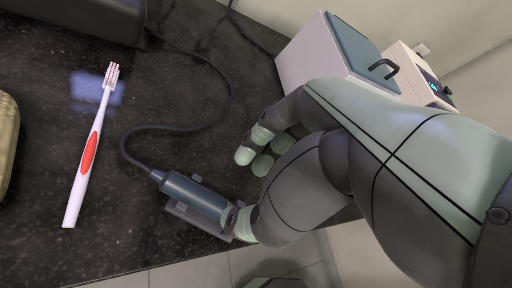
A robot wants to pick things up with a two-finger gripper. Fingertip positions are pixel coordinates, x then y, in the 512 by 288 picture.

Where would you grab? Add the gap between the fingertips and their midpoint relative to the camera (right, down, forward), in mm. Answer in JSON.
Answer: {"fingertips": [[62, 172], [105, 176]], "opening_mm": 32, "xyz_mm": [-156, 28, 204]}

